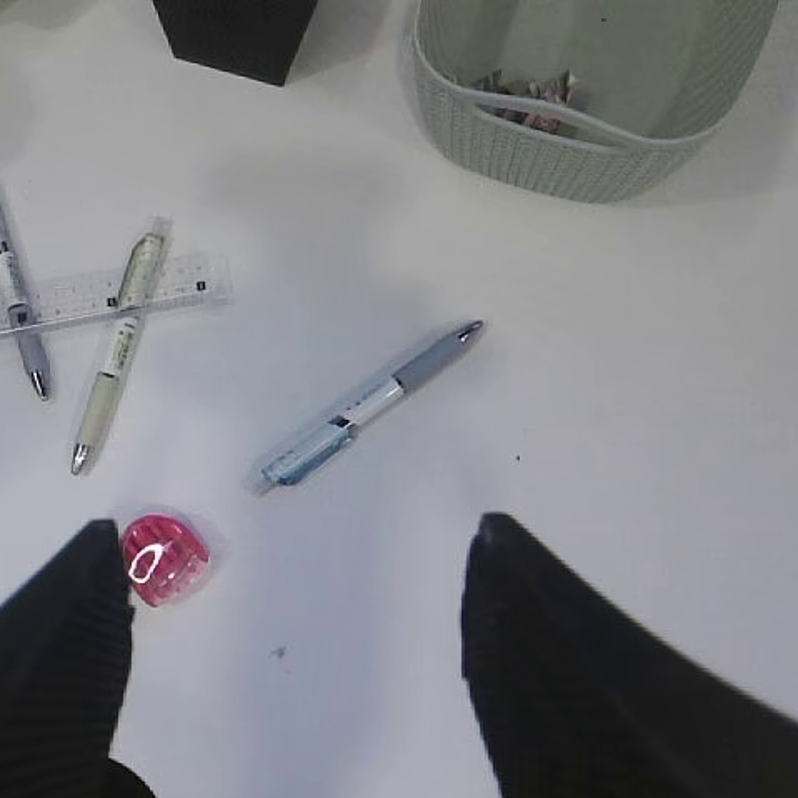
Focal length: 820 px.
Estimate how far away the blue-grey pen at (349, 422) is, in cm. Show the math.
Actual size ~ 14.2 cm
Opposite edges: (262, 488), (482, 324)
Apparent size = sqrt((482 - 262)**2 + (488 - 324)**2) = 274 px
Depth = focal length * actual size / apparent size = 820 * 14.2 / 274 = 42.5 cm
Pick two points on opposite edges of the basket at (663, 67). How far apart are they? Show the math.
Actual size ~ 14.2 cm
Opposite edges: (418, 101), (733, 101)
Apparent size = 733 - 418 = 315 px
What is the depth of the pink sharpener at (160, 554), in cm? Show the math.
Actual size ~ 4.2 cm
Opposite edges: (138, 520), (185, 591)
Apparent size = sqrt((185 - 138)**2 + (591 - 520)**2) = 85 px
Depth = focal length * actual size / apparent size = 820 * 4.2 / 85 = 40.5 cm
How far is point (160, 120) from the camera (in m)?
0.485
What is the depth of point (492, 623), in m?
0.104
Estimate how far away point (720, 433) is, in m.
0.406
